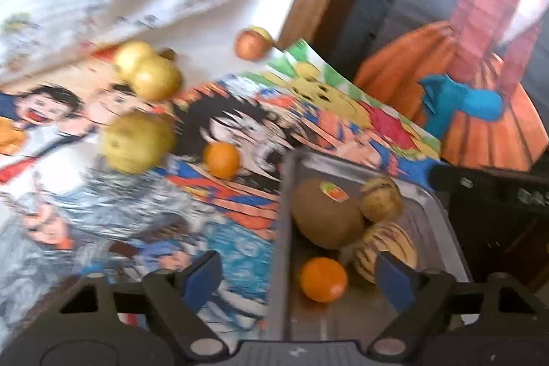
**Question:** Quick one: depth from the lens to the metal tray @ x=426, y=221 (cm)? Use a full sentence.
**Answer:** From the lens, the metal tray @ x=426, y=221 is about 34.4 cm away.

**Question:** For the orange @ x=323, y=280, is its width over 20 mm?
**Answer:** Yes.

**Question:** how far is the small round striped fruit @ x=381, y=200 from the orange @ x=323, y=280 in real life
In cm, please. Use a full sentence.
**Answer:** Measured point to point, the orange @ x=323, y=280 and the small round striped fruit @ x=381, y=200 are 11.4 cm apart.

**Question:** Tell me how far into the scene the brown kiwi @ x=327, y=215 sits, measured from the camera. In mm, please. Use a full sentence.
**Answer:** The range from the camera to the brown kiwi @ x=327, y=215 is 235 mm.

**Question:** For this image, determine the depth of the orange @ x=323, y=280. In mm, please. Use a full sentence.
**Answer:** Looking through the camera, the orange @ x=323, y=280 is about 205 mm away.

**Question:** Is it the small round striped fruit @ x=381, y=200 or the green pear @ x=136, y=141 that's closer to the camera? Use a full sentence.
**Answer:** Of the two, the small round striped fruit @ x=381, y=200 and the green pear @ x=136, y=141, the one nearest the camera is the green pear.

